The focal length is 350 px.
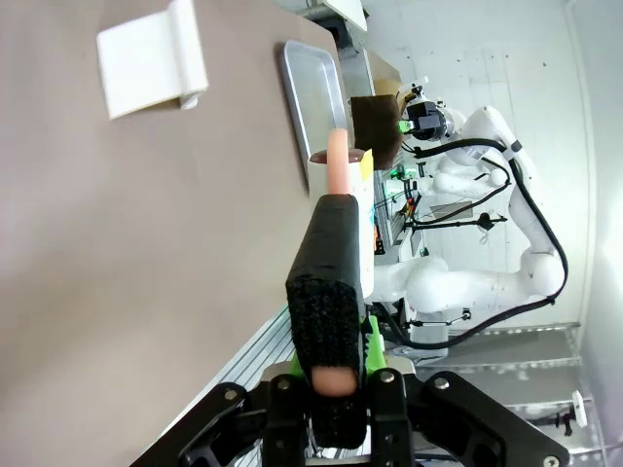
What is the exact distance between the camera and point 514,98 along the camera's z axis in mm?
3300

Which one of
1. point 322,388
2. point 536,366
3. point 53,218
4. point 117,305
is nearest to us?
point 322,388

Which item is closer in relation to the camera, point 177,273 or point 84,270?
point 84,270

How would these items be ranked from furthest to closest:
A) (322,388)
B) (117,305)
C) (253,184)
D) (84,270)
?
(253,184) > (117,305) > (84,270) > (322,388)

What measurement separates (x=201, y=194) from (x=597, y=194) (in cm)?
417.6

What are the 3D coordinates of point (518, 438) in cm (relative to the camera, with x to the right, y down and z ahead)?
(5.2, 4.8, 7.2)

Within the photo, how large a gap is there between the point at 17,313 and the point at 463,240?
415.5 cm

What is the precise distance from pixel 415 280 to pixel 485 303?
0.207 meters

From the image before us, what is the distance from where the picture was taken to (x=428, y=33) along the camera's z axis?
136.14 inches

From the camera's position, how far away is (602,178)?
111.24 inches

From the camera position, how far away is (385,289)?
1.023 m

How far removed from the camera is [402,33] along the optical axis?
11.777 ft

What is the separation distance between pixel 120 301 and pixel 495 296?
0.857 meters

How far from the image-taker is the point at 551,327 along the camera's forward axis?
3855 millimetres

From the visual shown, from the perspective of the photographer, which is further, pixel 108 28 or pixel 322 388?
pixel 108 28

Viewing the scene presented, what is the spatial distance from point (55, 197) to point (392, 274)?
0.897 metres

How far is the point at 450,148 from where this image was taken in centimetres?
86.0

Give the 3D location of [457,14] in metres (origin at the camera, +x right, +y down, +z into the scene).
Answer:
(1.604, -2.759, 3.213)

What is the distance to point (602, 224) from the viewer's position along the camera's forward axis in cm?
297.0

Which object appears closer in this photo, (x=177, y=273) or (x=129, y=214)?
(x=129, y=214)

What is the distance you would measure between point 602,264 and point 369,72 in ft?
10.841

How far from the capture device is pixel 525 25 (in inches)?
113.82

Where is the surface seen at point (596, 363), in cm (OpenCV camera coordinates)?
(306.7, 123.4, 289.4)
